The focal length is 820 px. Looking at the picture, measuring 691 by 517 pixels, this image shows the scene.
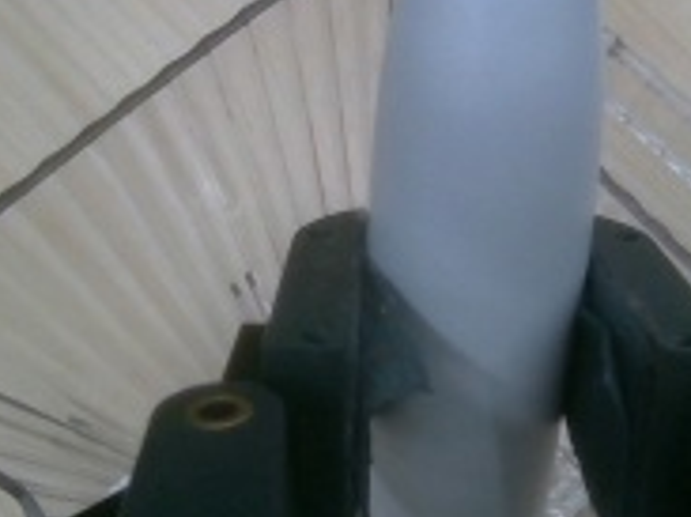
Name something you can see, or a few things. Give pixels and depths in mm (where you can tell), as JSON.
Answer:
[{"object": "smooth white plastic handle", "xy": [485, 167], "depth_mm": 80}, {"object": "ribbed transparent plastic box", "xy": [58, 262]}]

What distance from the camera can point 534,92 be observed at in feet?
0.25

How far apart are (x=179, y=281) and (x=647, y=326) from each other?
0.15m

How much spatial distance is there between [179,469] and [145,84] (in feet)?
0.60

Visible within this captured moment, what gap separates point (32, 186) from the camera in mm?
219

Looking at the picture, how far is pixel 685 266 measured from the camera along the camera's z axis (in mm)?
209

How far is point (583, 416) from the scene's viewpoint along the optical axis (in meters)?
0.09

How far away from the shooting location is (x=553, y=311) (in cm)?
8.8

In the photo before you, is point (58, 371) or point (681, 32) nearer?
point (58, 371)

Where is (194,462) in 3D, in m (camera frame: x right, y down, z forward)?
(-0.012, 0.016, 0.065)

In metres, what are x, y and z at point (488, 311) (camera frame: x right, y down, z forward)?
(0.015, 0.006, 0.086)

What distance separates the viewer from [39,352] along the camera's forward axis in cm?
20.4

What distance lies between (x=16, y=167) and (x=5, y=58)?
36 mm

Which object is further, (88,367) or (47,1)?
(47,1)

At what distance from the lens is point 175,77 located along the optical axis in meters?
0.23

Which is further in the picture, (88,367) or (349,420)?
(88,367)

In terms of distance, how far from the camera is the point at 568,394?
0.310 feet

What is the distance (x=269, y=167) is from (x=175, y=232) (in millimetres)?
30
